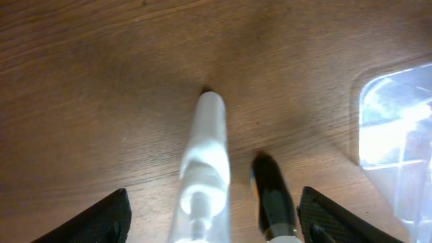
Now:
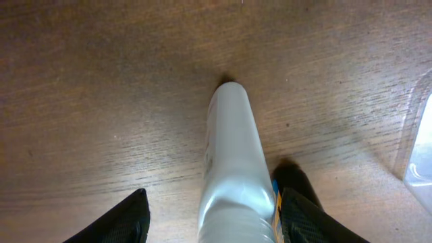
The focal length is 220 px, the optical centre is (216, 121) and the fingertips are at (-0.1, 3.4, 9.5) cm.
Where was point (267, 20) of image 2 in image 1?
[231, 46]
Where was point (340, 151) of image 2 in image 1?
[304, 143]
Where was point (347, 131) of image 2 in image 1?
[306, 126]
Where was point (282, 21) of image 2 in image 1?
[242, 46]
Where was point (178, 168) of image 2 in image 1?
[175, 163]
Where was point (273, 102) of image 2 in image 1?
[243, 105]
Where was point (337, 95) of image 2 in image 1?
[292, 97]
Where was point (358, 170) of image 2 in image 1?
[322, 158]
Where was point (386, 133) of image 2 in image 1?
[337, 126]
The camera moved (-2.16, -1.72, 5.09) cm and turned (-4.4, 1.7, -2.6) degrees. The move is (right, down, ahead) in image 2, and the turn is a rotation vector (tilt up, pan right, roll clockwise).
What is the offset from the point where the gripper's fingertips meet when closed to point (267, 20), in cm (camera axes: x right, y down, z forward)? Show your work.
Same point in image 1: (231, 46)
Lens distortion: small
Corrected for the turn = (231, 46) rotated by (4.4, -1.7, 2.6) degrees = (229, 27)
Shift in x = 229 - 267 = -38 px
Pixels from centre = 229 - 216 = 13 px
Depth = (focal length * move right - pixels from centre * move ahead) / shift = (220 * (-2.16) - 13 * 5.09) / (-38) = (-475.2 - 66.17) / (-38) = -541.37 / (-38) = 14.2 cm
Right of the camera = (x - centre x) * depth / focal length = (267 - 216) * 14.2 / 220 = 3.3 cm
Down from the camera = (y - centre y) * depth / focal length = (20 - 121) * 14.2 / 220 = -6.5 cm
From the fingertips = (right, down, depth) - fingertips = (3.3, -6.5, 14.2) - (-0.1, 3.4, 9.5) = (3.4, -9.9, 4.7) cm
Is that point where the fingertips would close? no
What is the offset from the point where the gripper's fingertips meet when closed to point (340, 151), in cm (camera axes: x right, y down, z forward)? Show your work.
Same point in image 1: (304, 143)
Lens distortion: small
Corrected for the turn = (304, 143) rotated by (4.4, -1.7, 2.6) degrees = (295, 130)
Shift in x = 295 - 340 = -45 px
Pixels from centre = 295 - 216 = 79 px
Depth = (focal length * move right - pixels from centre * move ahead) / shift = (220 * (-2.16) - 79 * 5.09) / (-45) = (-475.2 - 402.11) / (-45) = -877.31 / (-45) = 19.5 cm
Right of the camera = (x - centre x) * depth / focal length = (340 - 216) * 19.5 / 220 = 11.0 cm
Down from the camera = (y - centre y) * depth / focal length = (151 - 121) * 19.5 / 220 = 2.7 cm
From the fingertips = (right, down, depth) - fingertips = (11.0, 2.7, 19.5) - (-0.1, 3.4, 9.5) = (11.1, -0.7, 10.0) cm
Is that point where the fingertips would close? no
